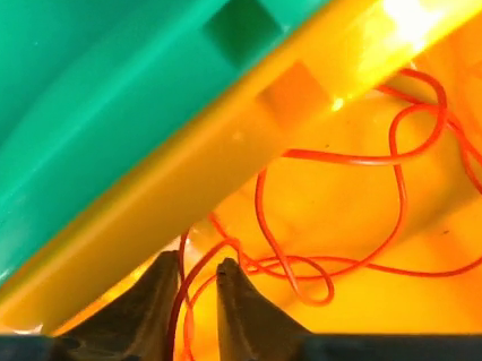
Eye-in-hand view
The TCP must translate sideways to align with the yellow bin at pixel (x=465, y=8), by 0.031 m to the right.
